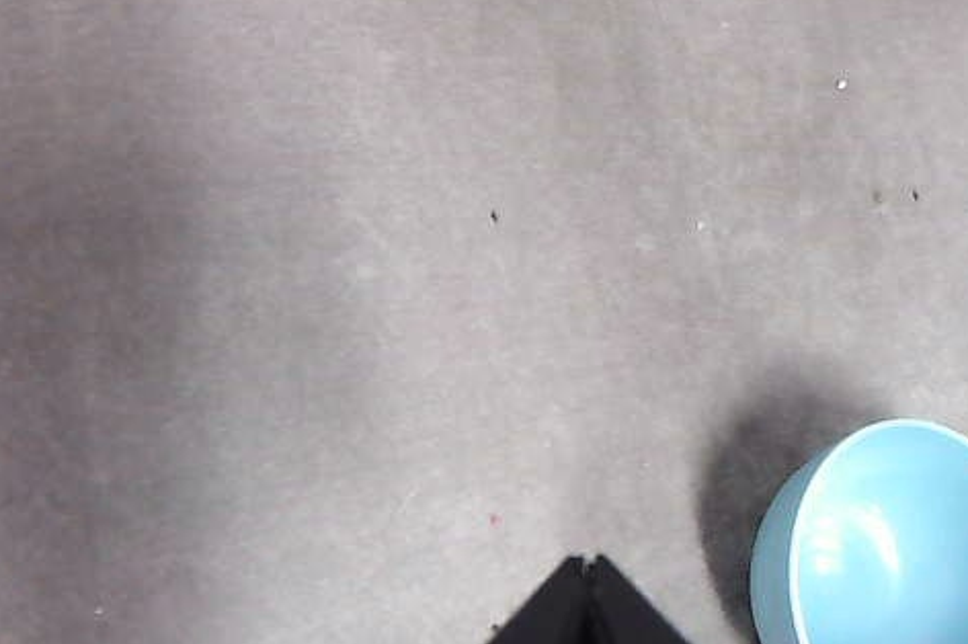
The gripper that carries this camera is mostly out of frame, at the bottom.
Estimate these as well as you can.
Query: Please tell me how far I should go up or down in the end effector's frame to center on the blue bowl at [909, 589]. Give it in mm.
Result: down 131mm
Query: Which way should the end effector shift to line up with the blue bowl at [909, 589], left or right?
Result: right
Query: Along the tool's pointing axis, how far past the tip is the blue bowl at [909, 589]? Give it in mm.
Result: around 219mm
